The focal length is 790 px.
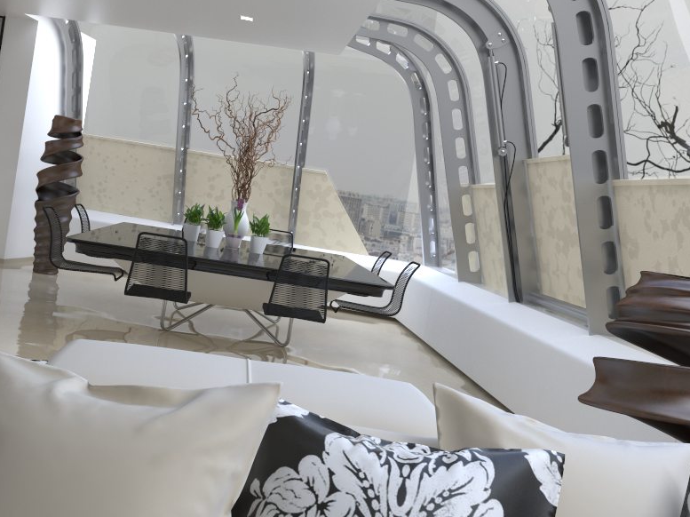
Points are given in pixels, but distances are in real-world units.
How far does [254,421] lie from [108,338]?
16.6 feet

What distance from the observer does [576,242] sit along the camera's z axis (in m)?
5.78

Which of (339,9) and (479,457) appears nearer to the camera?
(479,457)

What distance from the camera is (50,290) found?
25.8ft

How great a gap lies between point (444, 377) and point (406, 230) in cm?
369

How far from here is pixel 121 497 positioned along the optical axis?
1.18 m

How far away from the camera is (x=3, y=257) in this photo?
9275 millimetres

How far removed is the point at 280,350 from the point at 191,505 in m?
5.57

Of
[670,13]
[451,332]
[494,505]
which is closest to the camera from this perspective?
[494,505]

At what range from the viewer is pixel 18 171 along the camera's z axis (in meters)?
9.25

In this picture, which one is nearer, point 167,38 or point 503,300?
point 503,300

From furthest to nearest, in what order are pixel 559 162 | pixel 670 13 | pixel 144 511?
1. pixel 559 162
2. pixel 670 13
3. pixel 144 511

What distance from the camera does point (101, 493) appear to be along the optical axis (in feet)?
3.86

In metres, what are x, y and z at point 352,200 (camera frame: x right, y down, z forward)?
(0.10, -0.75, 10.14)

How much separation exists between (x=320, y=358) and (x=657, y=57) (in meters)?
3.57

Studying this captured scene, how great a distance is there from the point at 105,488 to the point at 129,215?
9.81m

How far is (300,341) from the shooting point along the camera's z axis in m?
7.35

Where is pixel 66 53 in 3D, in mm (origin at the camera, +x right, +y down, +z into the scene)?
(-3510, -2576, 9743)

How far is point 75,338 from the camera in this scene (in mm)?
5911

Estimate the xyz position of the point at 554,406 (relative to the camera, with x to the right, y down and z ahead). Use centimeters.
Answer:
(130, 92, 497)

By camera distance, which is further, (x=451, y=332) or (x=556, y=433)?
(x=451, y=332)

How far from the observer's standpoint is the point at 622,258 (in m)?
5.12

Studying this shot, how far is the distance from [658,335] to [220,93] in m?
7.70
